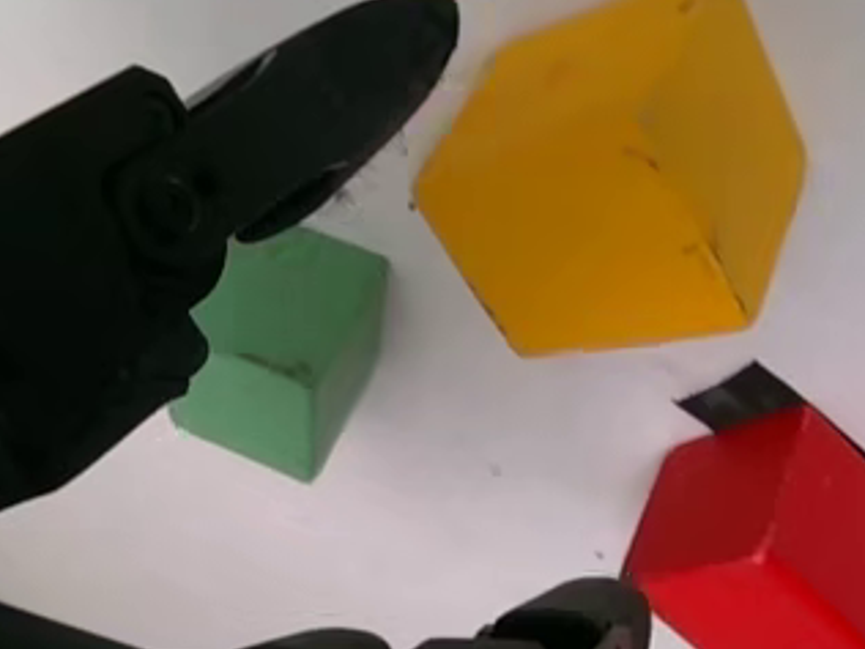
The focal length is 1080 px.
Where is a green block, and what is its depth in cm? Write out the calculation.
Position in the image: (294, 313)
Endpoints: (238, 450), (327, 235)
Apparent size = sqrt((327 - 238)^2 + (450 - 235)^2) = 233 px
True size ≈ 6.4 cm
Distance = focal length * true size / apparent size = 1080 * 6.4 / 233 = 29.7 cm
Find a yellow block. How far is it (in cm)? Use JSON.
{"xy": [609, 190], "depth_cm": 18.0}
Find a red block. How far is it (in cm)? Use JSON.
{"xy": [773, 551], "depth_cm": 24.4}
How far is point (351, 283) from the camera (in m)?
0.286
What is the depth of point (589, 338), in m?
0.210
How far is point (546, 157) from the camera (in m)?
0.181
